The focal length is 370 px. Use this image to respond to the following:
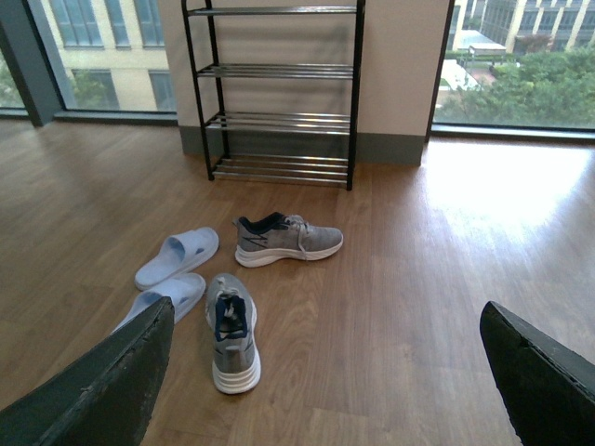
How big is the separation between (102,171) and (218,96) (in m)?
0.541

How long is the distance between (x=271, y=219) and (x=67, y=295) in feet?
1.659

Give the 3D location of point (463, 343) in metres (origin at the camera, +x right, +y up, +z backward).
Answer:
(0.327, -0.229, -0.726)

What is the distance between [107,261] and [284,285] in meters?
0.476

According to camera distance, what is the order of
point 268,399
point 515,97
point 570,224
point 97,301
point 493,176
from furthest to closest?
point 515,97
point 493,176
point 570,224
point 97,301
point 268,399

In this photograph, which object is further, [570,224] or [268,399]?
[570,224]

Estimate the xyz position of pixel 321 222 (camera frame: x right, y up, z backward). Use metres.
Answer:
(0.069, 0.015, -1.107)

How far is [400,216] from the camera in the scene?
1.140 metres

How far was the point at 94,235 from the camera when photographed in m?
1.063

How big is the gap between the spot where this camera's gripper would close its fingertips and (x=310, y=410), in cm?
59.4

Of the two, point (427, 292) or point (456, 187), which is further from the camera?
point (456, 187)

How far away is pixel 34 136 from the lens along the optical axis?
5.953ft

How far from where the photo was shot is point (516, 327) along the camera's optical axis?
0.086m

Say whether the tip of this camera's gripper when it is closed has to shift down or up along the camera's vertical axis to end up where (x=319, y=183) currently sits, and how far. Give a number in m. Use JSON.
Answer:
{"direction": "up", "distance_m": 0.182}

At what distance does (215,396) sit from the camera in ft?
2.118

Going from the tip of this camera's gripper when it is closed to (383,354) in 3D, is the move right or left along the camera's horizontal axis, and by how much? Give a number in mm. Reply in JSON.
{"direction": "right", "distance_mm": 157}

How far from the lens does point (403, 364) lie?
0.689 metres

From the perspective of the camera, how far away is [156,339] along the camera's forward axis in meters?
0.087

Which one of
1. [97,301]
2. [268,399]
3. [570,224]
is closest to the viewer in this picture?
[268,399]

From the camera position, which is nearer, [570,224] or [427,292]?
[427,292]

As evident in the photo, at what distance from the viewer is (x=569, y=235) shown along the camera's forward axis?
1.048 m

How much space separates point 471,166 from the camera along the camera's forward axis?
146.3 cm

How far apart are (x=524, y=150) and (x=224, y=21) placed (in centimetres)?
133.2

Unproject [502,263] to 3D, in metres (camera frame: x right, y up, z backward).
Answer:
(0.522, -0.092, -0.939)

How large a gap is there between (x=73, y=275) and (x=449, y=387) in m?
0.881

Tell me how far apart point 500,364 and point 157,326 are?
0.084 meters

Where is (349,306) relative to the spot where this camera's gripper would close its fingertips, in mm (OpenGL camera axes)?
(105, -151, -715)
